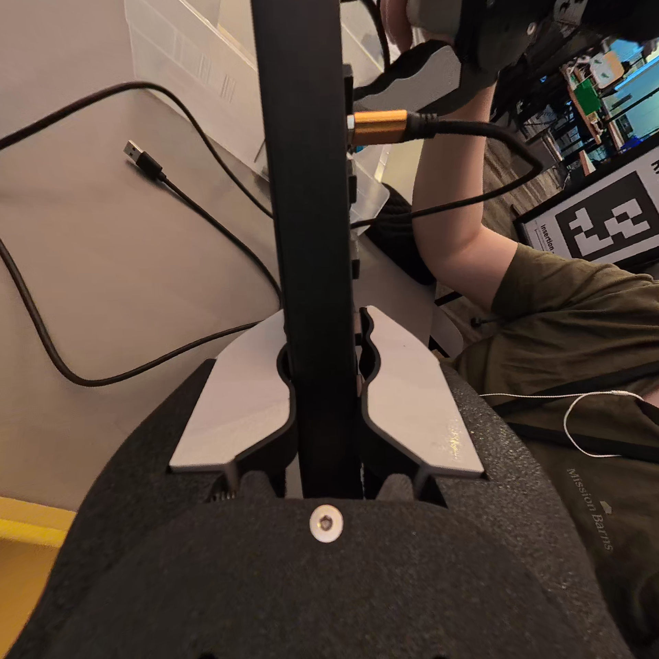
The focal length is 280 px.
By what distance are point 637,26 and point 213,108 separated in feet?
1.032

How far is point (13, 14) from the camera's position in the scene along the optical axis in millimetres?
236

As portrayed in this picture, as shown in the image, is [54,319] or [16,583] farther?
[54,319]

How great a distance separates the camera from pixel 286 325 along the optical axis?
0.267ft

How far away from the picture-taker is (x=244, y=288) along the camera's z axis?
0.936ft

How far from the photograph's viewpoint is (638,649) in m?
0.237

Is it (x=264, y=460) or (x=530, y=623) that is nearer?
(x=530, y=623)

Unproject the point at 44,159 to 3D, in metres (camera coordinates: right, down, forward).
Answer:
(-0.227, -0.136, 0.220)

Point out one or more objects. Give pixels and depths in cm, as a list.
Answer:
- orange USB plug (378, 126): 8.9 cm
- long black USB hub (307, 178): 7.2 cm
- black USB plug (142, 160): 25.1 cm

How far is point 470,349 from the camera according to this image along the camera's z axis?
1.570ft

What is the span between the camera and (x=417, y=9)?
0.177 m

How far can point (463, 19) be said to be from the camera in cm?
17.2

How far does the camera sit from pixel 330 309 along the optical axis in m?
0.081

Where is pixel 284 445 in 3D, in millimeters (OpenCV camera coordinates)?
(-12, 30, 71)

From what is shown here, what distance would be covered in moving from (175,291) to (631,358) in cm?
51.3

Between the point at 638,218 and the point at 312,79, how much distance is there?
33.76 inches

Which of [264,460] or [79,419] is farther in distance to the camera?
[79,419]
